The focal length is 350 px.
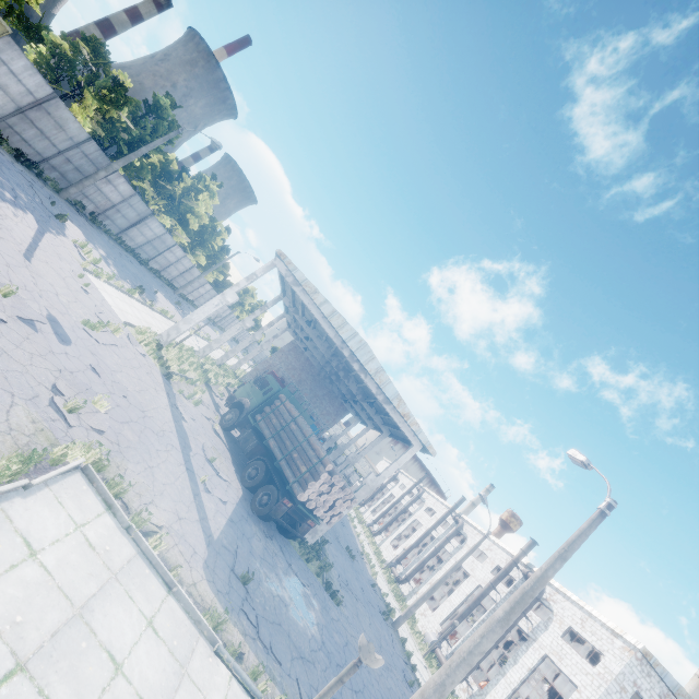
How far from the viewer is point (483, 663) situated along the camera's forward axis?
136 ft

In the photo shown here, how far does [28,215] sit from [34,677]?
16.8 m

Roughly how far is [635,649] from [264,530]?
2420 centimetres

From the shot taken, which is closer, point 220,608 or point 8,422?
point 8,422

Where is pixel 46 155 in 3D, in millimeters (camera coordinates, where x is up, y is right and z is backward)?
(11215, -17533, -20219)

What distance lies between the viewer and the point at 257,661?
7805mm

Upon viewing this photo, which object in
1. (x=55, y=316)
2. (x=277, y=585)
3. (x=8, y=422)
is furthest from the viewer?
(x=277, y=585)

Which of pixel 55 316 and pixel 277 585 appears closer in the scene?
pixel 55 316

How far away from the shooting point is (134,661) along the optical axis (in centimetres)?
520

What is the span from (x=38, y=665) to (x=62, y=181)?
89.7 ft

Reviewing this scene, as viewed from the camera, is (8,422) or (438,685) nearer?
(8,422)

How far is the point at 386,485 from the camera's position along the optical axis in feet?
216

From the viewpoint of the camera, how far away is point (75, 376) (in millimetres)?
9031

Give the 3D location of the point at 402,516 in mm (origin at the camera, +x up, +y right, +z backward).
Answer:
(-26330, 8374, -55250)

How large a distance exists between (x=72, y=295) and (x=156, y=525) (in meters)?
9.61

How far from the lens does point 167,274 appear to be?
39.7 m

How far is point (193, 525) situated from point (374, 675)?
10591 millimetres

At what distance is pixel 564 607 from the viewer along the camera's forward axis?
1015 inches

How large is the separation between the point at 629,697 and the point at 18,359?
110 feet

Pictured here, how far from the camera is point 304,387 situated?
39500 millimetres

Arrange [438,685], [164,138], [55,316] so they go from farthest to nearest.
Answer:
1. [164,138]
2. [55,316]
3. [438,685]

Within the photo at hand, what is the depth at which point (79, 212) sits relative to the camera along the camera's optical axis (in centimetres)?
2364

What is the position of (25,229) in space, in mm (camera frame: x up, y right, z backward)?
(4438, -12016, -12969)
